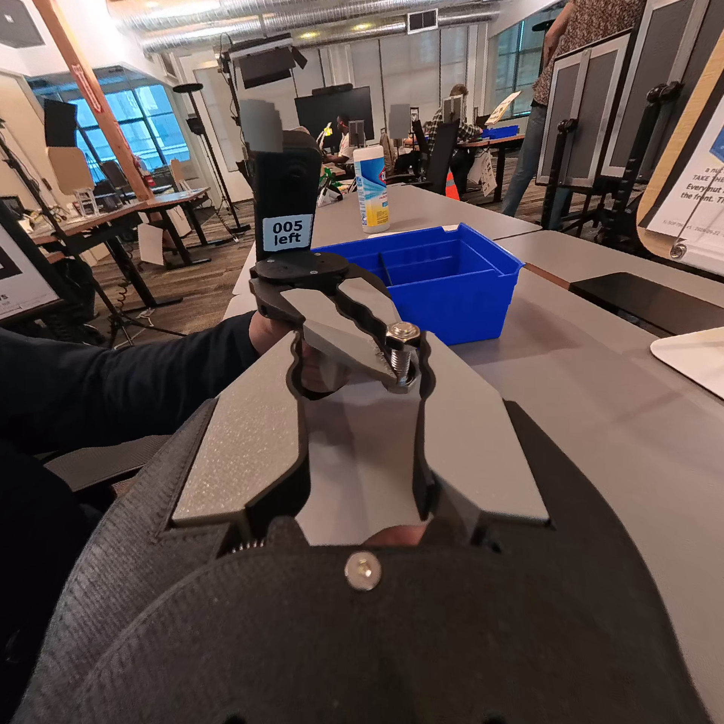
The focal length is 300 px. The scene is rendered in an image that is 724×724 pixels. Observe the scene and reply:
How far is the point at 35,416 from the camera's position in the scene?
317 mm

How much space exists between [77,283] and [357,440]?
218.7 centimetres

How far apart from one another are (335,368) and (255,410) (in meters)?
0.106

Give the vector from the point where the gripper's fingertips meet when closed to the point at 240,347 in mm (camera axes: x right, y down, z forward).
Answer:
(-125, -1, 160)

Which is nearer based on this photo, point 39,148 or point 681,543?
point 681,543

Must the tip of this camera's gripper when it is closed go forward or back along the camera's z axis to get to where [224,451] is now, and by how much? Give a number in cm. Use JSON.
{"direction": "back", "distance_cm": 7.8}

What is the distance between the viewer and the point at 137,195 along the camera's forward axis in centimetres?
417.0

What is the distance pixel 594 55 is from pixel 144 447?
1.329 meters

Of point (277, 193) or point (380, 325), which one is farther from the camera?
point (277, 193)

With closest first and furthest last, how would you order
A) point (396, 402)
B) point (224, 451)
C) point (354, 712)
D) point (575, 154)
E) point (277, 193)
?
point (354, 712) → point (224, 451) → point (277, 193) → point (396, 402) → point (575, 154)

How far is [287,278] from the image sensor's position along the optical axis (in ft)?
0.697

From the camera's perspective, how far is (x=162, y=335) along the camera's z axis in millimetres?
2348

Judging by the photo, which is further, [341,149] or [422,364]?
[341,149]

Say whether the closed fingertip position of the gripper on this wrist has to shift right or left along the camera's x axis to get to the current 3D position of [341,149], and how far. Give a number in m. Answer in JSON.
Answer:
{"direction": "left", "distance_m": 0.263}

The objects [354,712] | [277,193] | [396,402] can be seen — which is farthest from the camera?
[396,402]

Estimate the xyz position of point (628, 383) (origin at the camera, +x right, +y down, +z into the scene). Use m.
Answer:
(0.273, 0.022, 0.312)

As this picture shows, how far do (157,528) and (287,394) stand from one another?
0.045m

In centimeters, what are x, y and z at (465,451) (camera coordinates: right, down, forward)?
(2.6, 2.2, 7.5)

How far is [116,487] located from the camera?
3.508 feet

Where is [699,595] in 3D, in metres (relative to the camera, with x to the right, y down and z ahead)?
(0.196, 0.136, 0.177)

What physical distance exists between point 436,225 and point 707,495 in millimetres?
835

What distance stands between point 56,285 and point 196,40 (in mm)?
6328

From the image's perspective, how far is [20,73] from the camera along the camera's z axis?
3.765 meters

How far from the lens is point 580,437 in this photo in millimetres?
270

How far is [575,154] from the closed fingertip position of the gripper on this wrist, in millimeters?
1108

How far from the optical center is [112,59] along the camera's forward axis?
4011 millimetres

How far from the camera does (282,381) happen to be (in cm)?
9.9
